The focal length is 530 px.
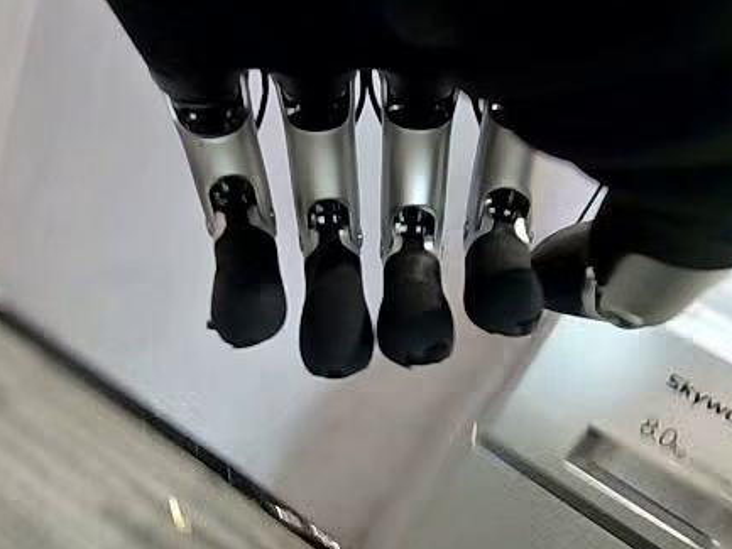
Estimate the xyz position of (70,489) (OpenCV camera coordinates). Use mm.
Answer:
(-495, 361, 893)

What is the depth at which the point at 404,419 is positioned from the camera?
0.925 meters

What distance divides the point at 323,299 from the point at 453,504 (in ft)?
1.048

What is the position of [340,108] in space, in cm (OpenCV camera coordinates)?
(-0.6, -3.8, 12.1)

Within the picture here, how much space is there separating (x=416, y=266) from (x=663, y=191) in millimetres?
62

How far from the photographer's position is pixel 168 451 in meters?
1.053

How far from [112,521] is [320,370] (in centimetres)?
94.0

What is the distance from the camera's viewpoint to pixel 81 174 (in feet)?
3.470

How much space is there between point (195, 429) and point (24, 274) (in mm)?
495

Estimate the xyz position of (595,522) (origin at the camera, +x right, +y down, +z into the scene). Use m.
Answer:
(0.157, 0.170, 0.352)

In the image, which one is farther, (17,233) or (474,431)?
(17,233)

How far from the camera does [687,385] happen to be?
32.4 centimetres

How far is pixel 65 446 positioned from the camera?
0.963m

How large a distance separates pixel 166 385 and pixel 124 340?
128 millimetres

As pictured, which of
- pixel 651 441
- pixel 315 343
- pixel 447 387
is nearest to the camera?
pixel 315 343

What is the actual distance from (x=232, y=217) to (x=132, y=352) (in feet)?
3.487

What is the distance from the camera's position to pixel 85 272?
3.572 feet

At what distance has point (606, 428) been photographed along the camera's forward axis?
34.3 centimetres

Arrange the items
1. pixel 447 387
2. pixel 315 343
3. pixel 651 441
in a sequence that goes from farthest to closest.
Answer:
pixel 447 387 → pixel 651 441 → pixel 315 343

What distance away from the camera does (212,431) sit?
1.050 m

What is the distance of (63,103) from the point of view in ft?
3.442

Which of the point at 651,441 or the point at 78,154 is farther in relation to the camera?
the point at 78,154

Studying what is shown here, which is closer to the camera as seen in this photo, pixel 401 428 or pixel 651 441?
pixel 651 441
